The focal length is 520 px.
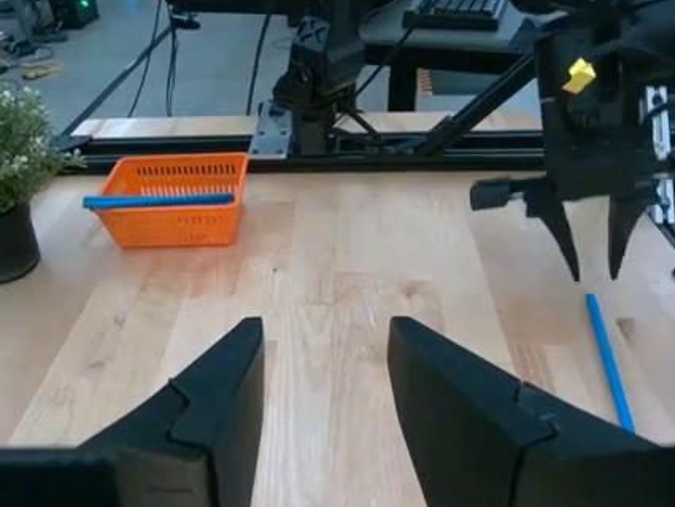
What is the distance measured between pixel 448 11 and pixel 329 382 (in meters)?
0.71

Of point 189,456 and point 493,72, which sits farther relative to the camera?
point 493,72

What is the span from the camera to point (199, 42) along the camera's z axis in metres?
3.85

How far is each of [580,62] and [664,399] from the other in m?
0.25

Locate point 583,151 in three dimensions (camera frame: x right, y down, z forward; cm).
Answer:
(18.0, -7.5, 39.9)

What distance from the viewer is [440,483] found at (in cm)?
8.3

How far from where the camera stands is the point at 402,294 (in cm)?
48.0

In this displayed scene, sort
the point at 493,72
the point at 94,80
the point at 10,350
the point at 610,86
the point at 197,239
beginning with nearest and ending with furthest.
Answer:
1. the point at 610,86
2. the point at 10,350
3. the point at 197,239
4. the point at 493,72
5. the point at 94,80

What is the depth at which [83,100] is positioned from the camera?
3.04 meters

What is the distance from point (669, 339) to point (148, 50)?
370.4 centimetres

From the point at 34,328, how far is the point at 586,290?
1.652 feet

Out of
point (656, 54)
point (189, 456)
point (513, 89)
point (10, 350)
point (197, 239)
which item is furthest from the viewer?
point (513, 89)

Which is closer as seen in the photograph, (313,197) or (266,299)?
(266,299)

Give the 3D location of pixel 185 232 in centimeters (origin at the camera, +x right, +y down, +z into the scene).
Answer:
(-15.9, -2.1, 52.0)

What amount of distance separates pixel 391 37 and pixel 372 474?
0.75m

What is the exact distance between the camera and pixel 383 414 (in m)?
0.38

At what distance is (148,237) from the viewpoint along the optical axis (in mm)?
523

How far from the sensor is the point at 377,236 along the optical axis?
55.1 cm

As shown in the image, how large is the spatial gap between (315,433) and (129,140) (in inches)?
20.60

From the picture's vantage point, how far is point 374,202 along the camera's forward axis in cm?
60.2

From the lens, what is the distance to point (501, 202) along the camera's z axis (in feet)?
1.48

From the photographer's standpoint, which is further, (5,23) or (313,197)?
(5,23)

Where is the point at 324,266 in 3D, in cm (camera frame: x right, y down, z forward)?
(-1.4, 1.3, 51.3)
